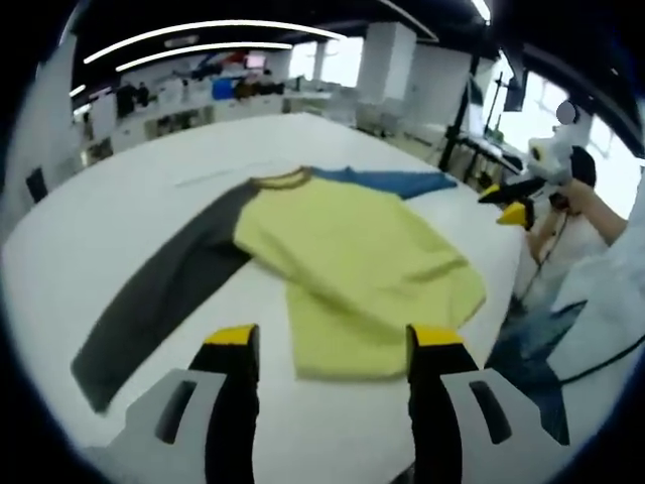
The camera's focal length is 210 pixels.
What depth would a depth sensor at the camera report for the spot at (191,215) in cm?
30.3 cm
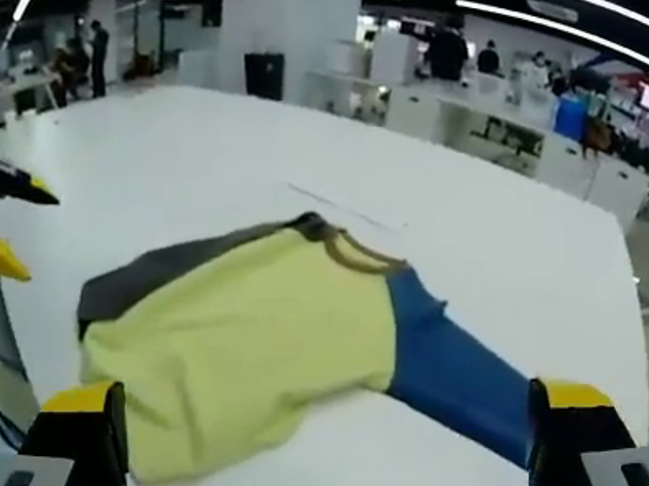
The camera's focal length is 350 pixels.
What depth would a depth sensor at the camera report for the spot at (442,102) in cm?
221.7 cm
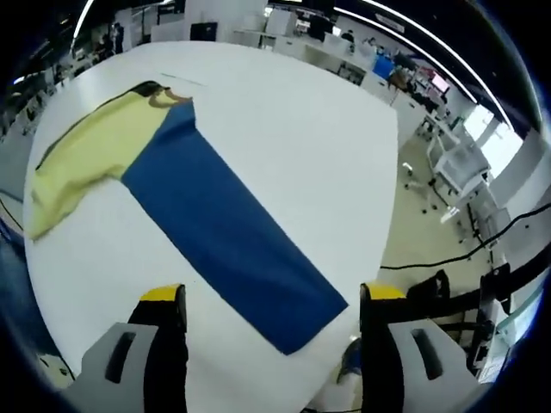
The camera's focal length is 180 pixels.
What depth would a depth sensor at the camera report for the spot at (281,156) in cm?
26.7 cm
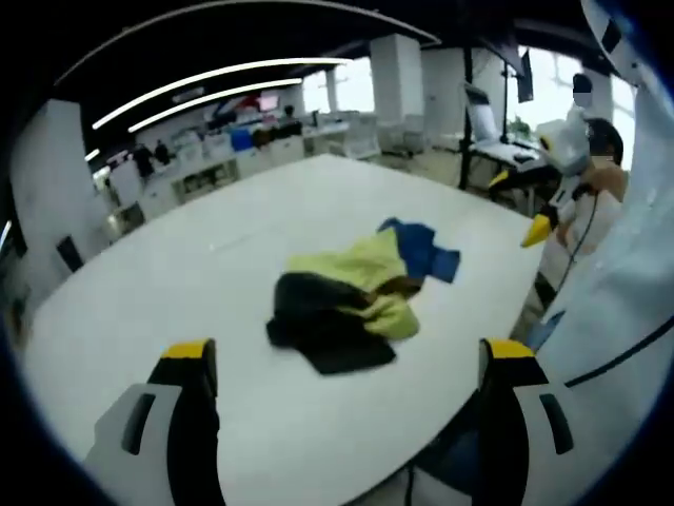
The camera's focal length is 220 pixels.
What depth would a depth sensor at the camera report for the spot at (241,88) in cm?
527.9 cm
